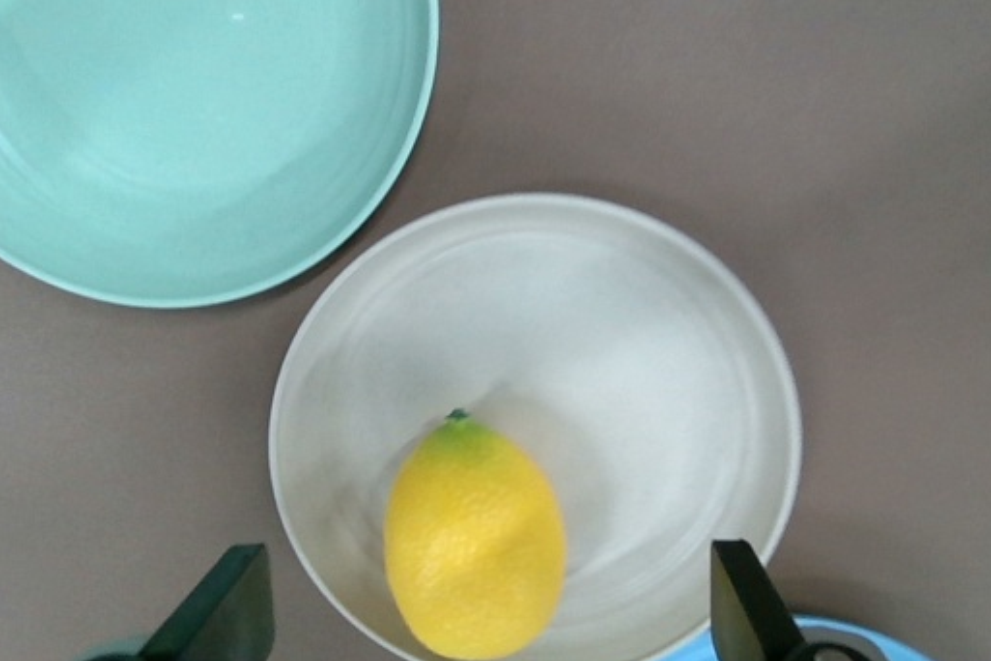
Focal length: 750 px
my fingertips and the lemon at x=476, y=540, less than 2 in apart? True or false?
false
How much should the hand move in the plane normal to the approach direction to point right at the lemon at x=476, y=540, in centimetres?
left by 1.0 cm / down by 3.4 cm
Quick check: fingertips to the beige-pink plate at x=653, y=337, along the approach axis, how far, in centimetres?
12.2 cm
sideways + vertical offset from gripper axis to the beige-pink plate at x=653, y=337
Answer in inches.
right by 2.1 in / up by 0.9 in
